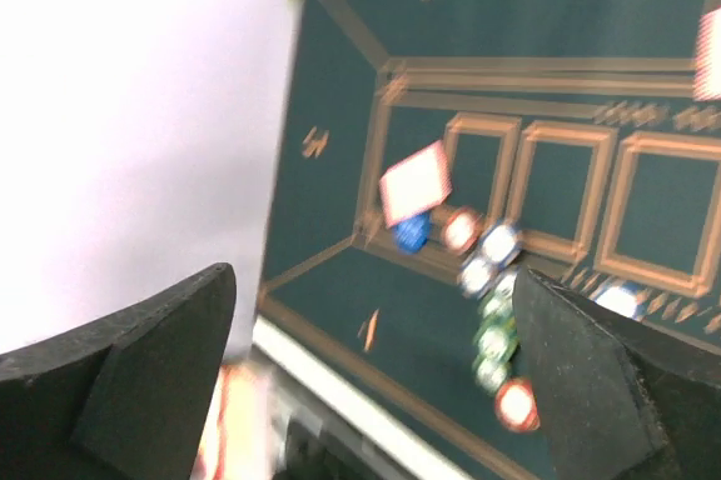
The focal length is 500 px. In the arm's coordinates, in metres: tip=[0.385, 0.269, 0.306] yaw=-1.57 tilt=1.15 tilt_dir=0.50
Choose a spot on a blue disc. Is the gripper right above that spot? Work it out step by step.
Blue disc: at (413, 230)
Where the gripper would land: (684, 257)
Error right in the image ~ -0.267 m
Error up in the image ~ 0.024 m
Image right, in the arm's axes = (cos(yaw), sin(yaw)) = (cos(-1.57), sin(-1.57)) = (0.001, -1.000)
Image up, in the arm's axes = (-sin(yaw), cos(yaw)) = (1.000, 0.001)
Move = error right * image right + error up * image up = -0.267 * (0.001, -1.000) + 0.024 * (1.000, 0.001) = (0.024, 0.267) m
New position = tip + move = (0.385, 0.269) + (0.024, 0.267) = (0.409, 0.536) m
Distance to move = sqrt(0.024**2 + 0.267**2) = 0.268 m
Lined up (within 0.02 m)? 0.268 >= 0.02, so no
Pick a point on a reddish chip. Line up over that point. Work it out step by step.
Reddish chip: at (516, 408)
Where the gripper would land: (684, 257)
Error right in the image ~ -0.132 m
Error up in the image ~ -0.136 m
Image right, in the arm's axes = (cos(yaw), sin(yaw)) = (cos(-1.57), sin(-1.57)) = (0.001, -1.000)
Image up, in the arm's axes = (-sin(yaw), cos(yaw)) = (1.000, 0.001)
Move = error right * image right + error up * image up = -0.132 * (0.001, -1.000) + (-0.136) * (1.000, 0.001) = (-0.136, 0.132) m
New position = tip + move = (0.385, 0.269) + (-0.136, 0.132) = (0.249, 0.401) m
Distance to move = sqrt((-0.136)**2 + 0.132**2) = 0.190 m
Lined up before moving (within 0.02 m)? 0.190 >= 0.02, so no
